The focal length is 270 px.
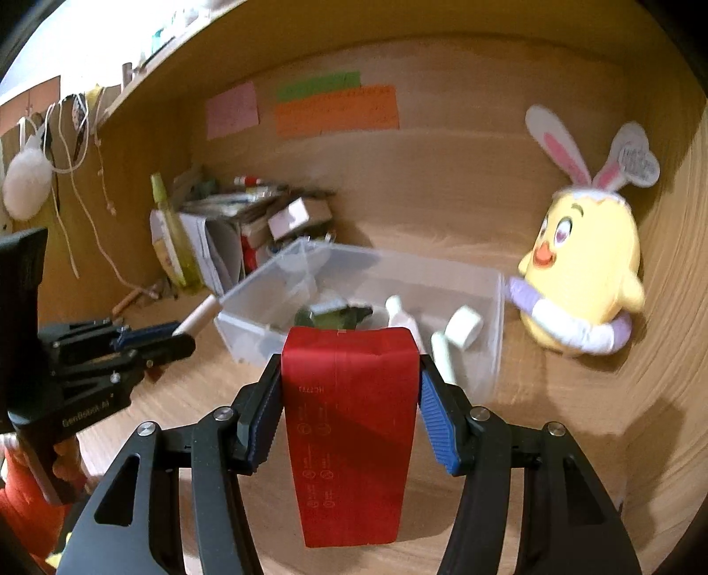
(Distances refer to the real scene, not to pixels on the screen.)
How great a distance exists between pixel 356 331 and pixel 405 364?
0.029 meters

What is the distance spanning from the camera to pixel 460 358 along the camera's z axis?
26.2 centimetres

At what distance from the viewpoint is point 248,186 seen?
441 mm

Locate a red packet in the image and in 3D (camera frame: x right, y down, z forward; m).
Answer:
(350,425), at (0.001, 0.054, 0.103)

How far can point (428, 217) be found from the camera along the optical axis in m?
0.369

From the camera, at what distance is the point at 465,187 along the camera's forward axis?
321 mm

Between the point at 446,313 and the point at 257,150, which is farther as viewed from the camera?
the point at 257,150

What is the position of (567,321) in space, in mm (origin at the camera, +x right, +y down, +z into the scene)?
(185, 24, 177)

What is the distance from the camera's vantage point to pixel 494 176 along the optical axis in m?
0.293

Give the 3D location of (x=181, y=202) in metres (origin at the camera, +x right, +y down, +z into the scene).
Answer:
(-0.319, -0.174, 0.428)

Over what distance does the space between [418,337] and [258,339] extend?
159mm

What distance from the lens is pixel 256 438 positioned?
0.234 ft

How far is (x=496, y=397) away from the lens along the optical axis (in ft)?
0.715

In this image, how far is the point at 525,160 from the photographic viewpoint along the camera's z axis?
260mm

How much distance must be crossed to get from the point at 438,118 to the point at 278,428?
39.3cm

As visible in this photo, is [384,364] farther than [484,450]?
Yes

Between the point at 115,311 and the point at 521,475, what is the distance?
0.658 metres

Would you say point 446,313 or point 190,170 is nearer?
point 446,313
